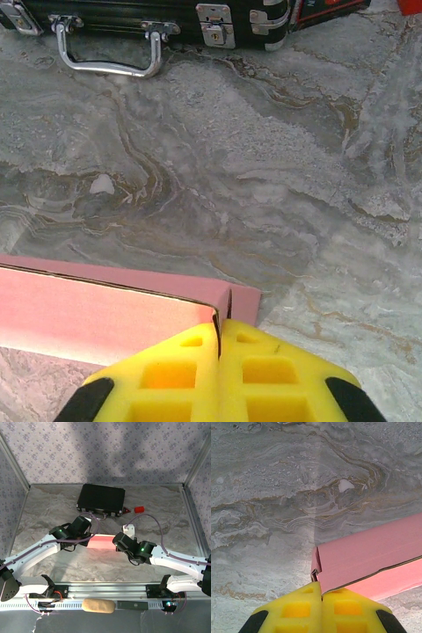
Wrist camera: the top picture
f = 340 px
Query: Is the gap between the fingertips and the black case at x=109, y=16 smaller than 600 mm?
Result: Yes
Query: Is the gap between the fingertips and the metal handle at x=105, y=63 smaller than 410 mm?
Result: Yes
